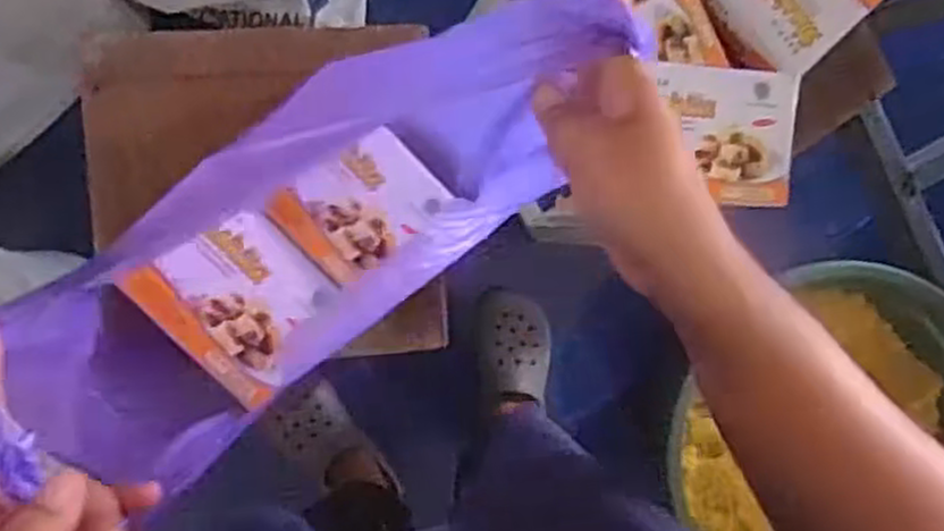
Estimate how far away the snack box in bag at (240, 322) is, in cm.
63.8
